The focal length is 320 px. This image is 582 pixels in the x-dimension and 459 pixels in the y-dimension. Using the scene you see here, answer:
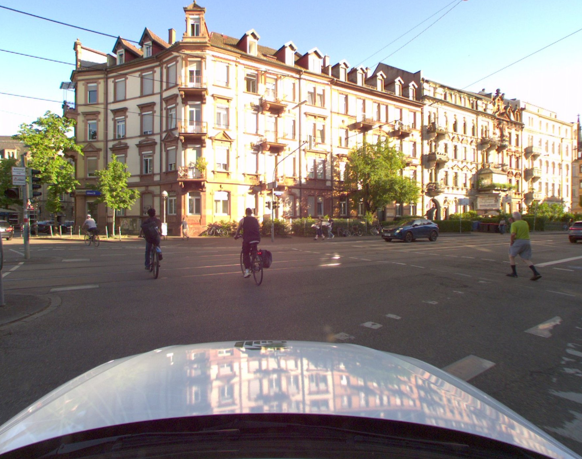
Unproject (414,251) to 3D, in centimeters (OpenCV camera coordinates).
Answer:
(583, 102, 1623)

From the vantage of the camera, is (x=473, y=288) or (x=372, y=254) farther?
(x=372, y=254)

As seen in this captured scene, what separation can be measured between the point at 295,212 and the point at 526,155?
46368mm

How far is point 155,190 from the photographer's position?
2736cm

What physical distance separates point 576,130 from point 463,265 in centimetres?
7559

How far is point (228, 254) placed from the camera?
1371 cm

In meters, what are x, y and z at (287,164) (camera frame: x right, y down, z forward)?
(-0.46, -6.15, 30.63)

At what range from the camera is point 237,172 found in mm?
27252

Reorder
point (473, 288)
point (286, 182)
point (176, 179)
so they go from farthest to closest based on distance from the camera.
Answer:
point (286, 182)
point (176, 179)
point (473, 288)

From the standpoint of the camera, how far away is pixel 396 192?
30.5m

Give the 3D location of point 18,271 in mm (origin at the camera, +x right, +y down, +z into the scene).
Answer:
(-7649, 1184, 8176)

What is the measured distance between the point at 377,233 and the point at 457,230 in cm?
1139

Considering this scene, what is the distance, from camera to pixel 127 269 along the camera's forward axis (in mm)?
8936

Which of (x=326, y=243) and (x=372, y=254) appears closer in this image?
(x=372, y=254)

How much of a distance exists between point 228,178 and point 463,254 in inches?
726

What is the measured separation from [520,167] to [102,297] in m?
65.1

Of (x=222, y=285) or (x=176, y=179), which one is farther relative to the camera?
(x=176, y=179)

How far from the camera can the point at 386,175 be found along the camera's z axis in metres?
30.5

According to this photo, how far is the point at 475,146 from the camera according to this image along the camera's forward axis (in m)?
48.0

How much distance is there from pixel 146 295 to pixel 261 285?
242cm

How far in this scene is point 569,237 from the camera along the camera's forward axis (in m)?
23.0

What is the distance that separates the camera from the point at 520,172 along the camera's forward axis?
55072mm

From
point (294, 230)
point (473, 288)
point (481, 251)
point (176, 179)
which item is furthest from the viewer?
point (294, 230)
